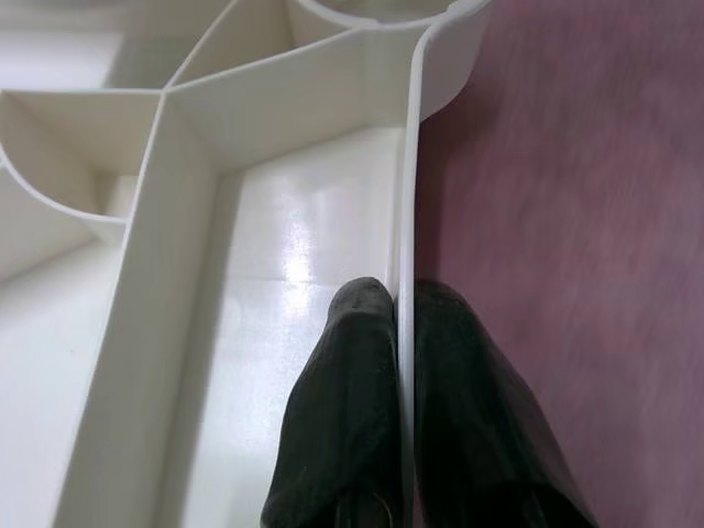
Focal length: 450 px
Is pixel (55,325) set back farther from the camera than pixel (531,309)?
=> Yep.
How far does pixel (549,226) lie from the point of view of this shot, in centimeters? Leave out the unit.
=> 13.1
Which object lies further away from the lens, pixel (197,139) or pixel (649,314)?
=> pixel (197,139)
